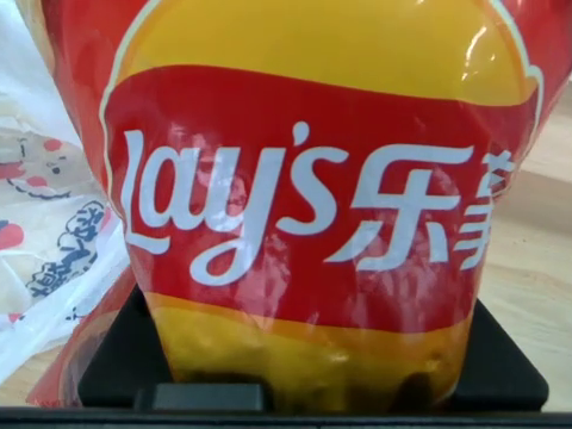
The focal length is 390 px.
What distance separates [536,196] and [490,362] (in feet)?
1.765

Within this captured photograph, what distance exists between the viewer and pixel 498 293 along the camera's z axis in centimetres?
38.1

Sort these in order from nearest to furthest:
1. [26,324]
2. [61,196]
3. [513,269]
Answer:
[26,324] → [61,196] → [513,269]

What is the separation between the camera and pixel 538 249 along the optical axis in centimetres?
44.7

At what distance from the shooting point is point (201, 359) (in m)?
0.063

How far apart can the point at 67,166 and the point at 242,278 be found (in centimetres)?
36.3

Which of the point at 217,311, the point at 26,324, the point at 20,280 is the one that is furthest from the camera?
the point at 20,280

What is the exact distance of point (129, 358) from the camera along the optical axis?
0.070 m

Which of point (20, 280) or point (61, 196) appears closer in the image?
point (20, 280)

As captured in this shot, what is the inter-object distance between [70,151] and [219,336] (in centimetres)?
37.6

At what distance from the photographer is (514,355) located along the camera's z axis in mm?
75

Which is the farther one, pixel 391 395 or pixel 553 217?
pixel 553 217

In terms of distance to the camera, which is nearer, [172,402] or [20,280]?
[172,402]

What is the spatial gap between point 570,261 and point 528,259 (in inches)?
2.27

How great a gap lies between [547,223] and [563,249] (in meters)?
0.040

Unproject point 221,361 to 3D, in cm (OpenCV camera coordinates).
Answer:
(-1.0, 2.4, 6.2)

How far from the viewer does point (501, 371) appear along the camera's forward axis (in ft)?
0.234

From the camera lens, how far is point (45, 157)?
14.01 inches

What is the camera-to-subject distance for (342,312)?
59 mm

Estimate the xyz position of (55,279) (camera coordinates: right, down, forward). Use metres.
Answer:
(-0.168, 0.048, 0.273)

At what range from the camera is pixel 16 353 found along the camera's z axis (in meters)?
0.195

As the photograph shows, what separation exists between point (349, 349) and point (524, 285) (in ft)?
1.357

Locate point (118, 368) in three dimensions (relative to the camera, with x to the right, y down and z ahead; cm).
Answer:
(-3.0, 2.8, 6.8)
